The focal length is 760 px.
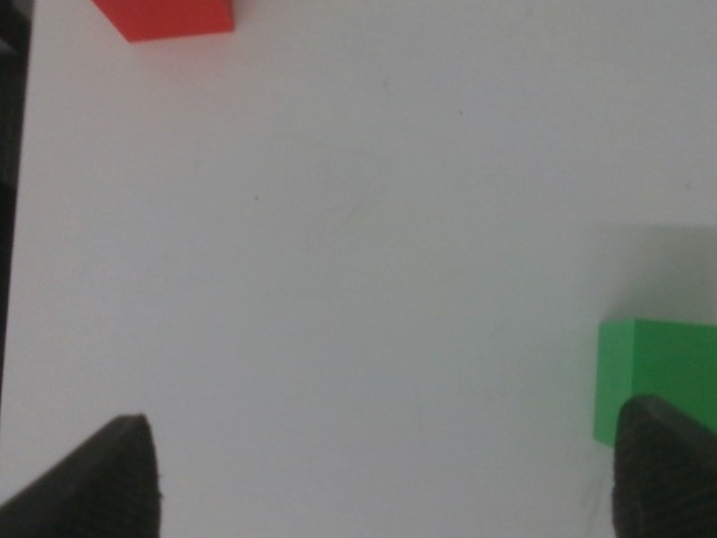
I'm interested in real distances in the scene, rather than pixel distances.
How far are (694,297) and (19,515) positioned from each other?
0.992ft

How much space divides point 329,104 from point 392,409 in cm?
14.4

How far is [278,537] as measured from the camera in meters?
0.328

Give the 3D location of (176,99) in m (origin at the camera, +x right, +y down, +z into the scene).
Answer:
(-0.087, -0.081, 0.364)

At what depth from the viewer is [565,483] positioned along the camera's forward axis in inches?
12.63

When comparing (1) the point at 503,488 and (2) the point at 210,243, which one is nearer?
(1) the point at 503,488

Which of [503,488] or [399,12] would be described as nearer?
[503,488]

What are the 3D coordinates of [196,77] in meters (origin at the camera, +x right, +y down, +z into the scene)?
(-0.077, -0.091, 0.364)

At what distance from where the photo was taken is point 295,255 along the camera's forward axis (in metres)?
0.345

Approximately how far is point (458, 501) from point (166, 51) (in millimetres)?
249

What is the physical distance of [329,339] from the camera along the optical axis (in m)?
0.338

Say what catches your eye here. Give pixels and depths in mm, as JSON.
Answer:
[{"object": "green cube", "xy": [686, 386], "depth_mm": 278}]

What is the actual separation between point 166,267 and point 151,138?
63 millimetres

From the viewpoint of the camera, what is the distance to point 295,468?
1.089 ft

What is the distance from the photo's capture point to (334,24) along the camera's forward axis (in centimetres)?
36.3

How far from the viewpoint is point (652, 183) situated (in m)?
0.336

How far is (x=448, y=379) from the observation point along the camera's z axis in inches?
13.04
